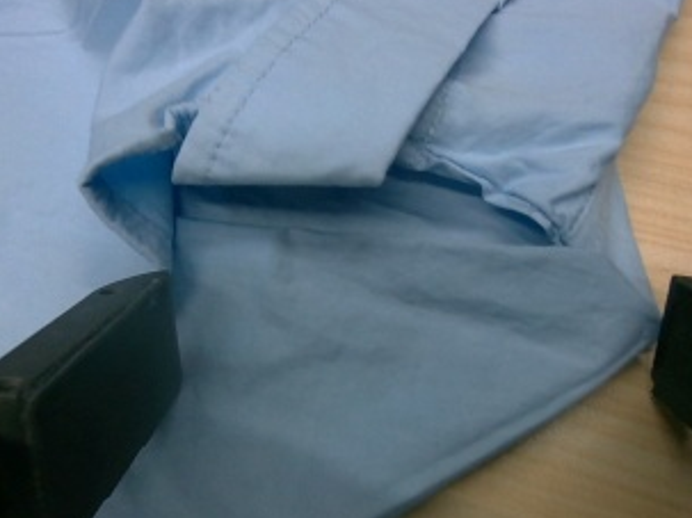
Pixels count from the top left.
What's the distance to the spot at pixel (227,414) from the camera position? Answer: 96 millimeters
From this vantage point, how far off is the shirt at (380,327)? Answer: 97 millimeters
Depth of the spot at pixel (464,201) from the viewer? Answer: 103 millimeters
